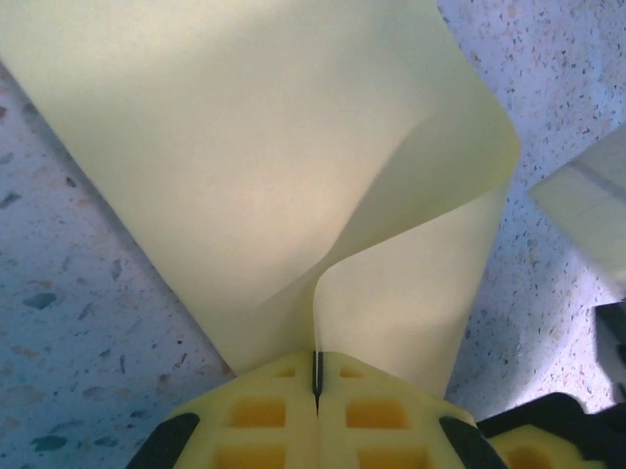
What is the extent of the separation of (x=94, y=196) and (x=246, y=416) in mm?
49

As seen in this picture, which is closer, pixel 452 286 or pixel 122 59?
pixel 122 59

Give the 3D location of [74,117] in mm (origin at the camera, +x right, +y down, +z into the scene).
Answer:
(-41, -20, 65)

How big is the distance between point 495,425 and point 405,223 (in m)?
0.060

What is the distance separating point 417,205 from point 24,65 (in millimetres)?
91

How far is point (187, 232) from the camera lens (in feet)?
0.251

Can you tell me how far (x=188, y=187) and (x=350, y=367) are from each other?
5.0 cm

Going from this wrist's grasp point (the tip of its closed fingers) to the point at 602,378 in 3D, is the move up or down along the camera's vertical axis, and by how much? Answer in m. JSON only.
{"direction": "down", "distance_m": 0.036}

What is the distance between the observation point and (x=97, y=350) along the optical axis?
0.071 meters

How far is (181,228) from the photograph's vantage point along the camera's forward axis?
0.248ft

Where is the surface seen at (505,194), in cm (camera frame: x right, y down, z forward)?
(6.5, -1.3, 12.8)

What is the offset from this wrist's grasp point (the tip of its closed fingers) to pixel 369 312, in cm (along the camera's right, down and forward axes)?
(1.4, -1.3, 0.9)

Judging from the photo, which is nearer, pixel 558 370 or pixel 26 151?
pixel 26 151

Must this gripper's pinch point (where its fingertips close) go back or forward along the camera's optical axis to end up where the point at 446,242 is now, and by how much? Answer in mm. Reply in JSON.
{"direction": "forward", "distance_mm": 22}

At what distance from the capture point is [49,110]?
0.063m

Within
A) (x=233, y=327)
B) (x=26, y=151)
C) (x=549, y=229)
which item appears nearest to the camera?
(x=26, y=151)

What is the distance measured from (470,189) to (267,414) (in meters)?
0.089

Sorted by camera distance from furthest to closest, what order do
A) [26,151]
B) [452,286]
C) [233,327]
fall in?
[452,286]
[233,327]
[26,151]

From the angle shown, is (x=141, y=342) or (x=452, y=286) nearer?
(x=141, y=342)

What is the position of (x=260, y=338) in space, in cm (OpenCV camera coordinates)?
(-1.2, 2.4, 8.7)

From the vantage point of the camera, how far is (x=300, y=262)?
90mm

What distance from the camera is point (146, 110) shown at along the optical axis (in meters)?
0.070

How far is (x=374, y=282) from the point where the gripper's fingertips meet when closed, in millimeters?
27

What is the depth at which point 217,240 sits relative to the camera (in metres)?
0.080

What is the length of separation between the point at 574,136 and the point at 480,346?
9.0 centimetres

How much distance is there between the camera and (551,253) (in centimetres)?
14.7

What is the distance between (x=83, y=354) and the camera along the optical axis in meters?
0.070
